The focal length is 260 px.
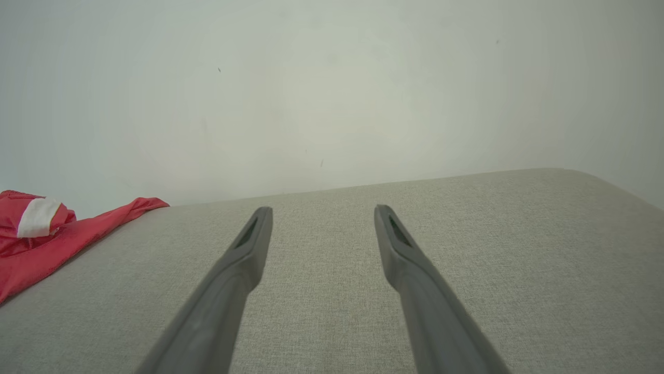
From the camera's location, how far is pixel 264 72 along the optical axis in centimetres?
55.3

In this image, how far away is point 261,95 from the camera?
1.882 ft

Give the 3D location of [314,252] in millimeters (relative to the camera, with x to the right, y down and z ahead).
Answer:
(-22, 56, 311)

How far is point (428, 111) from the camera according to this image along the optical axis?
0.545 meters

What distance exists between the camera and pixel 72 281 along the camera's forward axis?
0.344m

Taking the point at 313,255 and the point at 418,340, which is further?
the point at 313,255

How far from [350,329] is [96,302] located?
31.2 centimetres

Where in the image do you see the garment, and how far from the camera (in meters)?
(46,239), 0.406 meters

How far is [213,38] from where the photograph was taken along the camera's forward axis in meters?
0.536

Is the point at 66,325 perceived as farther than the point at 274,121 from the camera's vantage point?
No

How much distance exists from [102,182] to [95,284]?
1.869ft

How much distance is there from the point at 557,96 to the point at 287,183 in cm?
61.7

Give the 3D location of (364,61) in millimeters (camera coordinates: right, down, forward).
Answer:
(68, -296, 520)

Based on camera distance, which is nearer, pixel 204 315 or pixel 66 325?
pixel 204 315

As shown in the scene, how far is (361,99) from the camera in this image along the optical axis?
1.812 feet

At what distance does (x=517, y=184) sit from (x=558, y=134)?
26.7 centimetres

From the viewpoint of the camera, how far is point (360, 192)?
447mm

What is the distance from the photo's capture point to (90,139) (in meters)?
0.677
